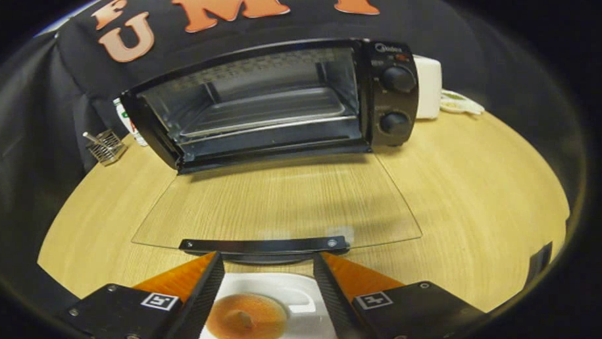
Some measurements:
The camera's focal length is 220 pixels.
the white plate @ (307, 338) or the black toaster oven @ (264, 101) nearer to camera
the white plate

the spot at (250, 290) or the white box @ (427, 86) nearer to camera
the spot at (250, 290)

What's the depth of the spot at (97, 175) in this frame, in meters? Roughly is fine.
0.47 m

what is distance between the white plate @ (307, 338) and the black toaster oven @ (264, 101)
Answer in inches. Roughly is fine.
15 in

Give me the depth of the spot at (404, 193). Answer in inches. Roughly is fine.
9 in

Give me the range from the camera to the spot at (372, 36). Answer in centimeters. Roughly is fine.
57 cm

